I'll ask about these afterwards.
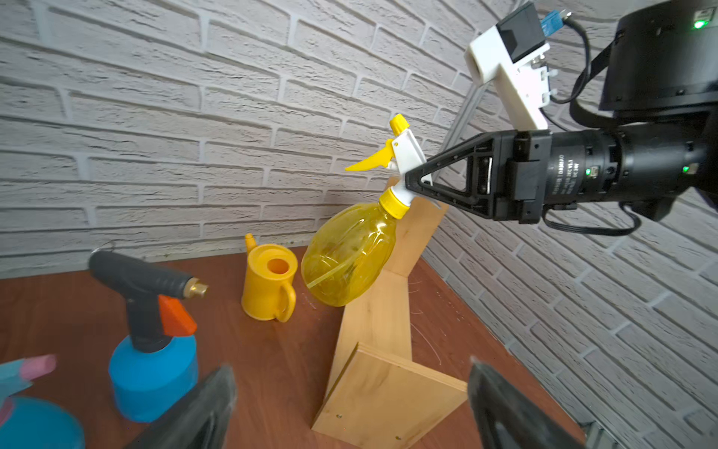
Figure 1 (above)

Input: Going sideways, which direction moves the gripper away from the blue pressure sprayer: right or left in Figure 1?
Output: right
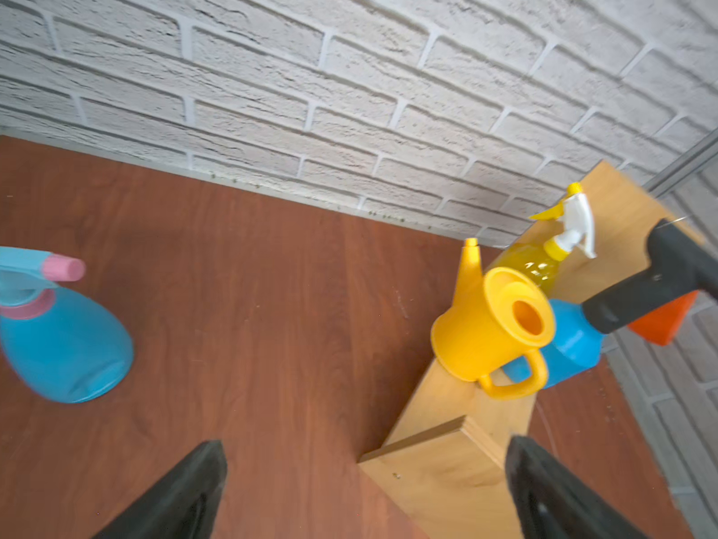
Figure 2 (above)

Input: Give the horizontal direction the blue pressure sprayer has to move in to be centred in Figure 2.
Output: right
